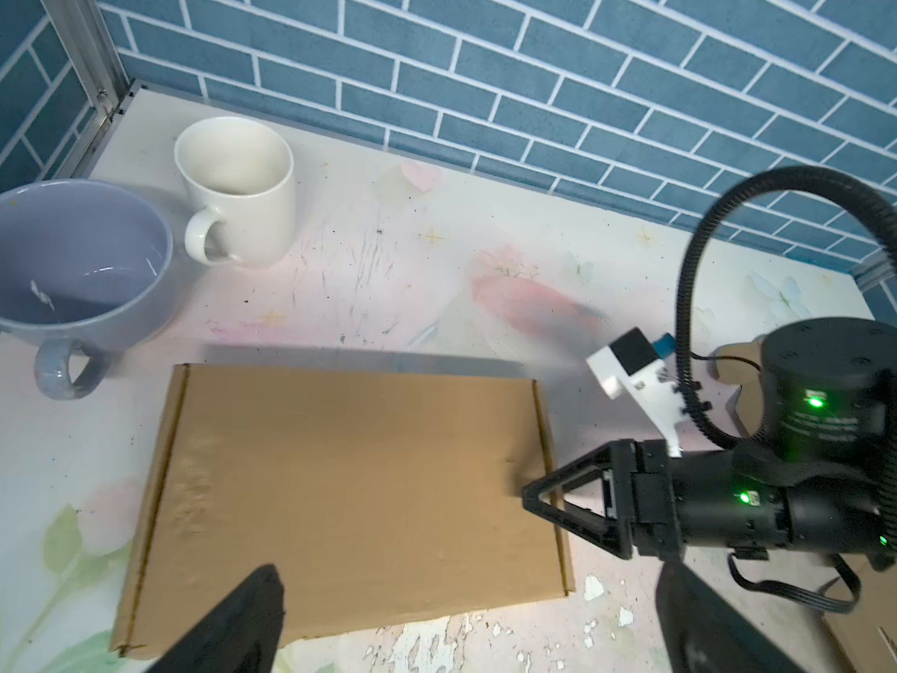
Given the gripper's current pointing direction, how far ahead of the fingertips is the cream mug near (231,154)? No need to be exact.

32 centimeters

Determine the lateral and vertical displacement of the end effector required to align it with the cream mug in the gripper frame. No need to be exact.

19 centimeters left, 7 centimeters up

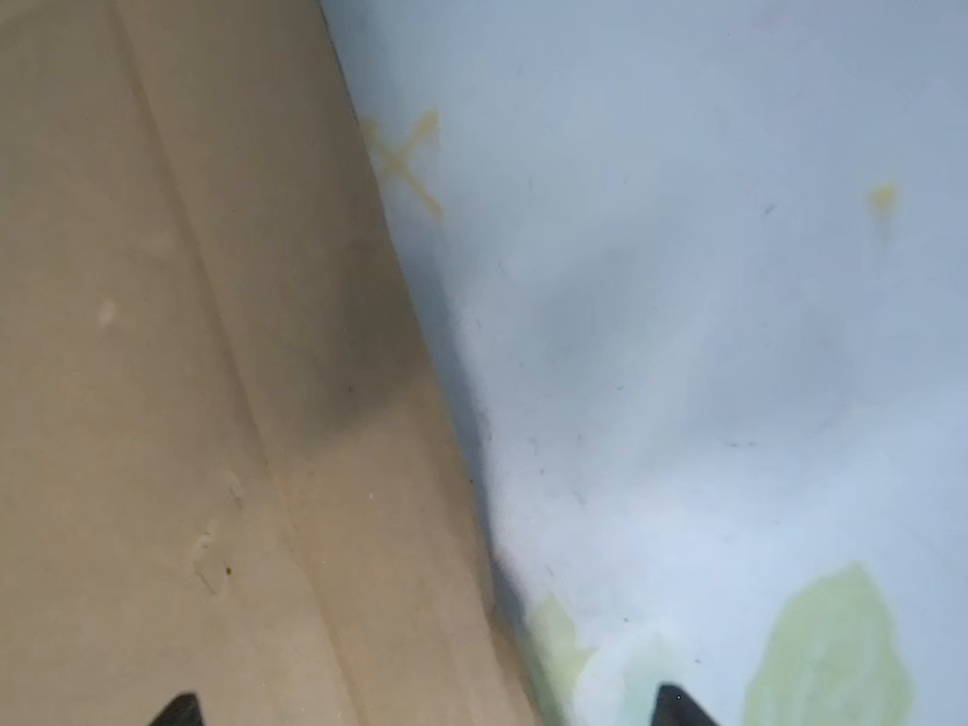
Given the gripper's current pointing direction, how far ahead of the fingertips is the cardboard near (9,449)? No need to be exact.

8 centimeters

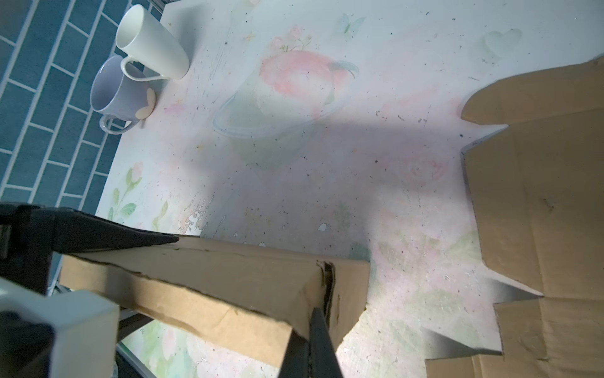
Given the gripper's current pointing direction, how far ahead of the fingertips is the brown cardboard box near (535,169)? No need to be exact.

14 centimeters

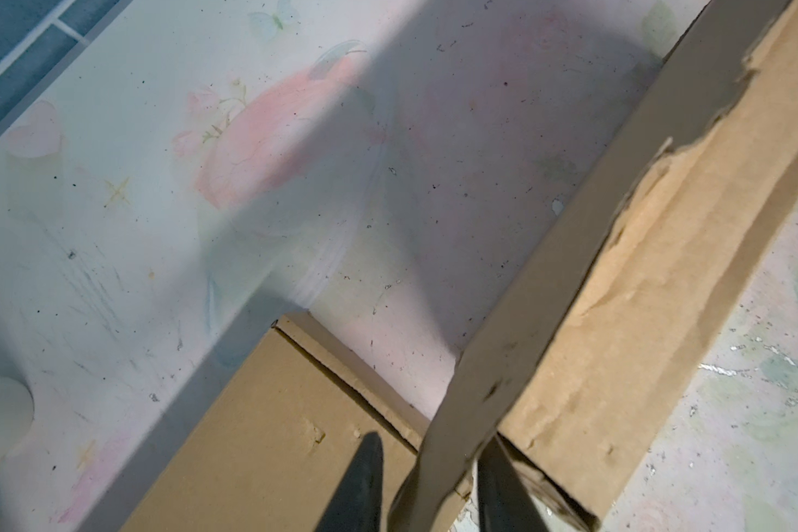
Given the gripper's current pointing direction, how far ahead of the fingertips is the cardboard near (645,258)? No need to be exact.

5 centimeters

